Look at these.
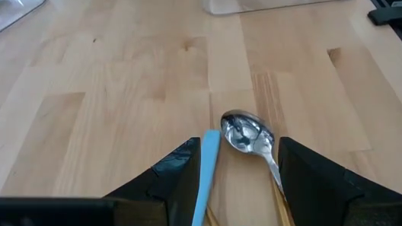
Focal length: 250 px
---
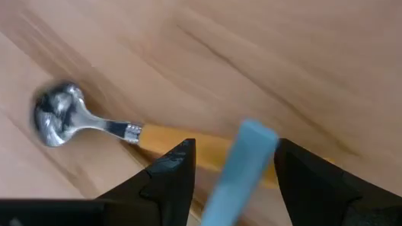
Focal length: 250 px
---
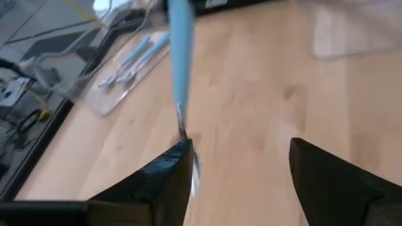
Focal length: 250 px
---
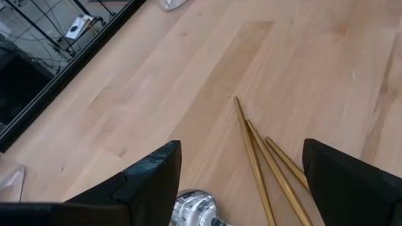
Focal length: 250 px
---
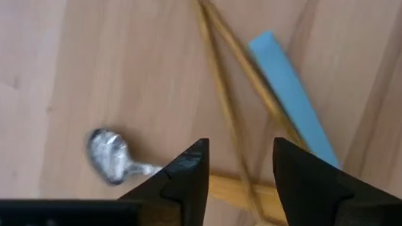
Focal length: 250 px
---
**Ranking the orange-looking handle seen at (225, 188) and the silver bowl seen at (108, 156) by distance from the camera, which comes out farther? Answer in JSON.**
{"estimate": "silver bowl"}

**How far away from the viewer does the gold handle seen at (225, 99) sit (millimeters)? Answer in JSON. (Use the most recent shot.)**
{"estimate_mm": 147}

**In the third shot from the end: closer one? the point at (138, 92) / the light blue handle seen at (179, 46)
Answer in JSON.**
{"estimate": "light blue handle seen at (179, 46)"}

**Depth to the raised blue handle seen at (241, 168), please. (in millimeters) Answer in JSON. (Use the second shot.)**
{"estimate_mm": 99}

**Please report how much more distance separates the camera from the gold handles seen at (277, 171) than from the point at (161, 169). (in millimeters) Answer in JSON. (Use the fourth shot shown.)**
{"estimate_mm": 122}

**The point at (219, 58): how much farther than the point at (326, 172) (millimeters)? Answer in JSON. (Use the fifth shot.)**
{"estimate_mm": 80}

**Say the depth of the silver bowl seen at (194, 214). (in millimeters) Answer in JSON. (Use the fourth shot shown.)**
{"estimate_mm": 203}

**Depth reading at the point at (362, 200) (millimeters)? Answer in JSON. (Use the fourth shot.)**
{"estimate_mm": 64}

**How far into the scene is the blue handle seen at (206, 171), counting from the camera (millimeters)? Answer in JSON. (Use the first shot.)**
{"estimate_mm": 201}

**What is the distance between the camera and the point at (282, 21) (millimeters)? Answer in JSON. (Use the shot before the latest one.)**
{"estimate_mm": 321}

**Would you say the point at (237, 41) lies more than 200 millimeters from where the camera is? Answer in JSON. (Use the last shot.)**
{"estimate": false}

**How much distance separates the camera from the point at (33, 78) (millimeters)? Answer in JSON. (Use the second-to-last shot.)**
{"estimate_mm": 2257}

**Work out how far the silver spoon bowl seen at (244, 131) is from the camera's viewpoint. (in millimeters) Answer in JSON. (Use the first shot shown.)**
{"estimate_mm": 220}

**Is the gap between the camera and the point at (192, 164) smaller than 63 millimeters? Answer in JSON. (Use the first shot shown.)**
{"estimate": false}

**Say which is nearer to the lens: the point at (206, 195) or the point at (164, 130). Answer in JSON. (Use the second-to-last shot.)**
{"estimate": "point at (206, 195)"}

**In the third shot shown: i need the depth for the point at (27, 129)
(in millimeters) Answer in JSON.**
{"estimate_mm": 2358}

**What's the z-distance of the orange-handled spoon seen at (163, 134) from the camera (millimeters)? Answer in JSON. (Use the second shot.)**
{"estimate_mm": 120}

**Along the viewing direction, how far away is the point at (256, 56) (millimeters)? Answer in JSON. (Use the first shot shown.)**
{"estimate_mm": 288}

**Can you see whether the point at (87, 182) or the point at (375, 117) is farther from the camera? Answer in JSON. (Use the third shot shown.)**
{"estimate": "point at (87, 182)"}

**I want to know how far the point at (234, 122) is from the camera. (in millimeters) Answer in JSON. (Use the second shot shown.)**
{"estimate_mm": 112}

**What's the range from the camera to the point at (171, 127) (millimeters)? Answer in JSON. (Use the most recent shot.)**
{"estimate_mm": 168}

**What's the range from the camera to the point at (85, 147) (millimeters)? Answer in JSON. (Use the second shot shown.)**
{"estimate_mm": 146}

